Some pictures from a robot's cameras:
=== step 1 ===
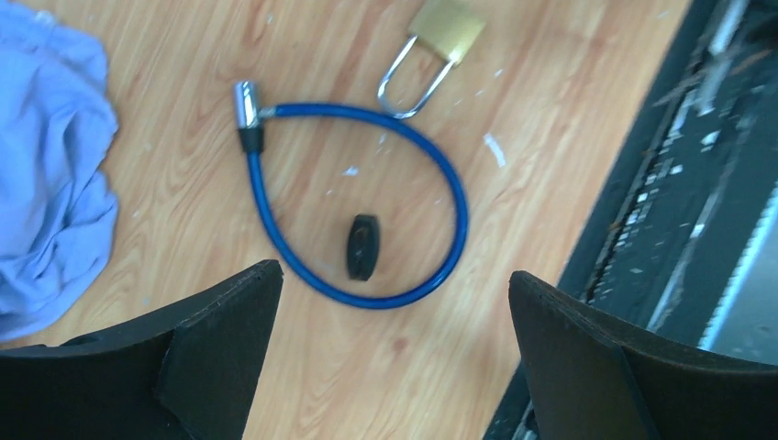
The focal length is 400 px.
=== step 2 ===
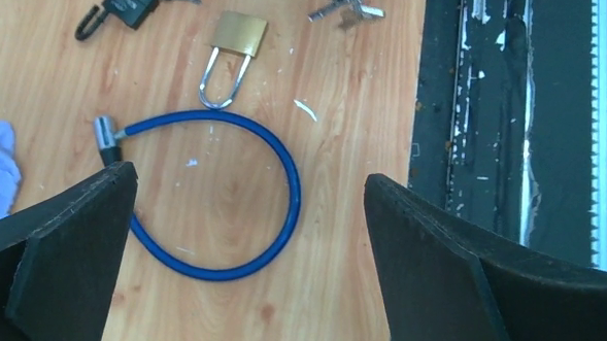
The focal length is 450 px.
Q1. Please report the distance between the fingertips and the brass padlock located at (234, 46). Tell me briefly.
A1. It's 37.1cm.

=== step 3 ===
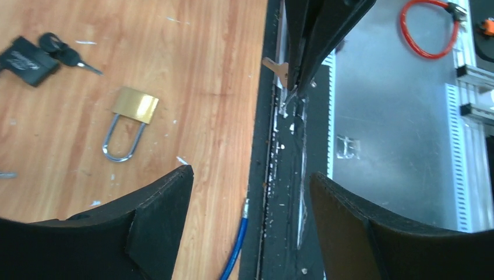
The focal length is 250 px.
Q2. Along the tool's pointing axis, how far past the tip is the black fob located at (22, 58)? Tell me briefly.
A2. Around 22.2cm to go.

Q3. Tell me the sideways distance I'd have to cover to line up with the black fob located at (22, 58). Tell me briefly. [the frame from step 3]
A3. Roughly 32.0cm left for the black fob located at (22, 58).

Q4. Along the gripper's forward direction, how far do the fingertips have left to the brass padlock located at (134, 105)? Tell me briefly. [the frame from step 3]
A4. It's 20.8cm.

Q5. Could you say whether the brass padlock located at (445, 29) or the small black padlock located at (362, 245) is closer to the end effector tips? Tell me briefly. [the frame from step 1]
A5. The small black padlock sits closer.

